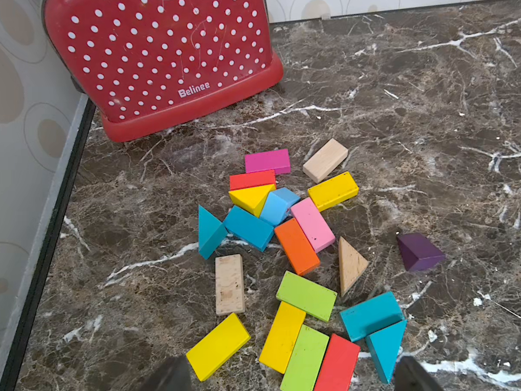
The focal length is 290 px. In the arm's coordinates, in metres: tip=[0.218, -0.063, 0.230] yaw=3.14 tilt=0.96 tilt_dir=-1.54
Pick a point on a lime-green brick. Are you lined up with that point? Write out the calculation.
Lime-green brick: pixel (310, 345)
Going straight down, the gripper lands at: (299, 373)
Error right in the image ≈ 0.012 m
Error up in the image ≈ 0.023 m
Image right, in the arm's axes = (cos(yaw), sin(yaw)) = (cos(3.14), sin(3.14)) = (-1.000, 0.002)
Image up, in the arm's axes = (-sin(yaw), cos(yaw)) = (-0.002, -1.000)
Move = error right · image right + error up · image up = 0.012 · (-1.000, 0.002) + 0.023 · (-0.002, -1.000) = (-0.012, -0.023) m
Goal = tip + move = (0.218, -0.063) + (-0.012, -0.023) = (0.206, -0.086) m
Length of the move = √((-0.012)² + (-0.023)²) = 0.026 m
Lined up (within 0.02 m)? 0.026 ≥ 0.02, so no
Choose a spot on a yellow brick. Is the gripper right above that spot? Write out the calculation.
Yellow brick: pixel (229, 336)
Going straight down, the gripper lands at: (299, 373)
Error right in the image ≈ -0.071 m
Error up in the image ≈ 0.032 m
Image right, in the arm's axes = (cos(yaw), sin(yaw)) = (cos(3.14), sin(3.14)) = (-1.000, 0.002)
Image up, in the arm's axes = (-sin(yaw), cos(yaw)) = (-0.002, -1.000)
Move = error right · image right + error up · image up = -0.071 · (-1.000, 0.002) + 0.032 · (-0.002, -1.000) = (0.071, -0.032) m
Goal = tip + move = (0.218, -0.063) + (0.071, -0.032) = (0.289, -0.095) m
Length of the move = √(0.071² + (-0.032)²) = 0.078 m
Lined up (within 0.02 m)? 0.078 ≥ 0.02, so no
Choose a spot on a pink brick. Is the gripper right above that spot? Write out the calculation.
Pink brick: pixel (319, 234)
Going straight down, the gripper lands at: (299, 373)
Error right in the image ≈ 0.027 m
Error up in the image ≈ 0.135 m
Image right, in the arm's axes = (cos(yaw), sin(yaw)) = (cos(3.14), sin(3.14)) = (-1.000, 0.002)
Image up, in the arm's axes = (-sin(yaw), cos(yaw)) = (-0.002, -1.000)
Move = error right · image right + error up · image up = 0.027 · (-1.000, 0.002) + 0.135 · (-0.002, -1.000) = (-0.027, -0.135) m
Goal = tip + move = (0.218, -0.063) + (-0.027, -0.135) = (0.191, -0.198) m
Length of the move = √((-0.027)² + (-0.135)²) = 0.138 m
Lined up (within 0.02 m)? 0.138 ≥ 0.02, so no
